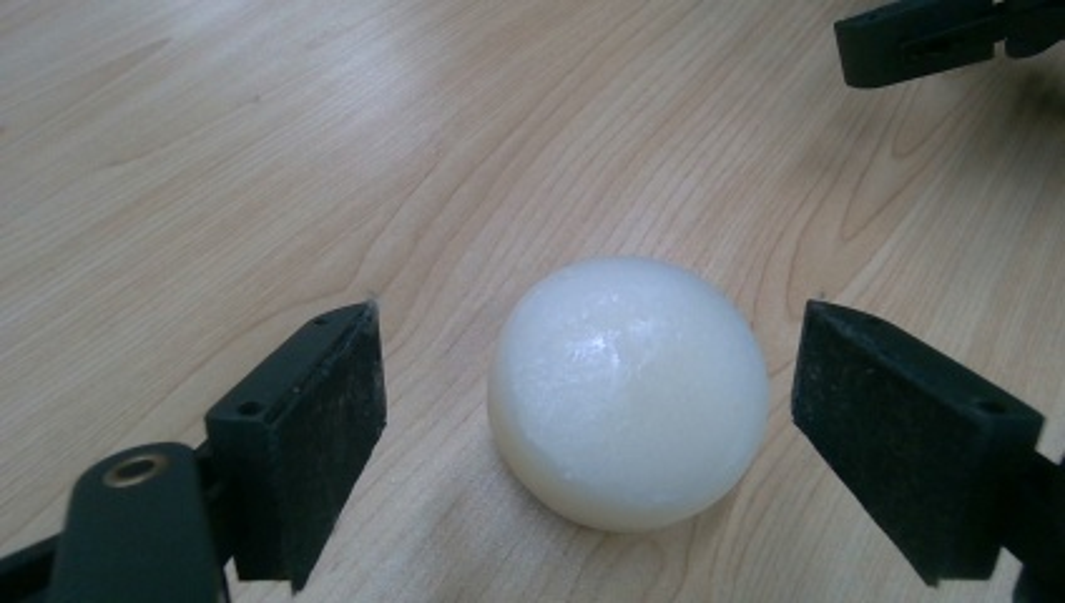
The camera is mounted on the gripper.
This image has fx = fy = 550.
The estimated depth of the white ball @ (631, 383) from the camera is 12 centimetres.
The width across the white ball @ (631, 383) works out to 6 centimetres.
